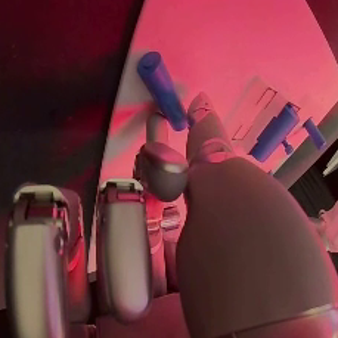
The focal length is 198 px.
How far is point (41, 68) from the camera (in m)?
0.08
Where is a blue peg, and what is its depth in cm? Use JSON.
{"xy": [159, 87], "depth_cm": 10.8}
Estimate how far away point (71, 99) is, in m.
0.10
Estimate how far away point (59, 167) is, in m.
0.13
